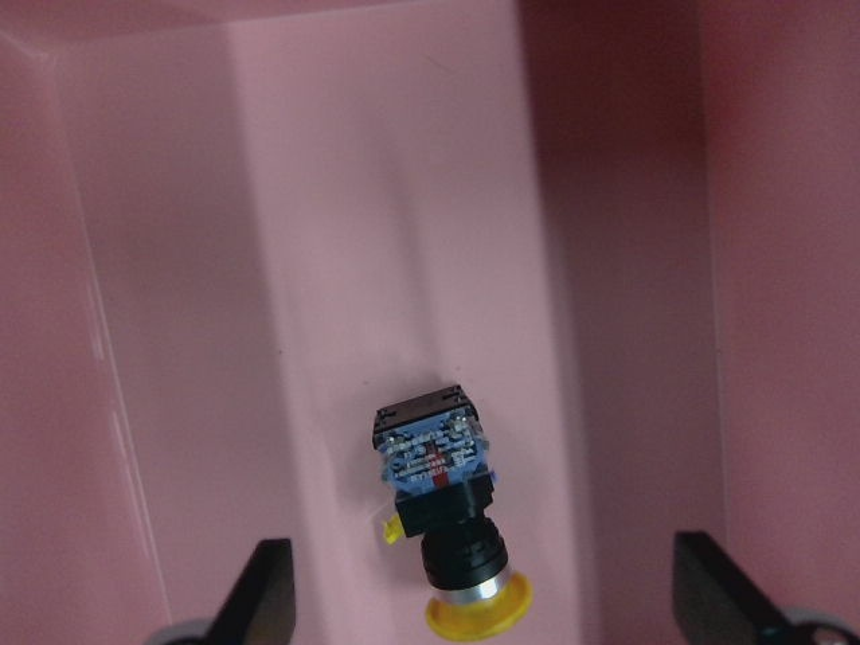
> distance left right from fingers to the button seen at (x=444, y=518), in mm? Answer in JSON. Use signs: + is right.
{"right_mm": -9}
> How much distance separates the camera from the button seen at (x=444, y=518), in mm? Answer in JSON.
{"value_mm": 205}
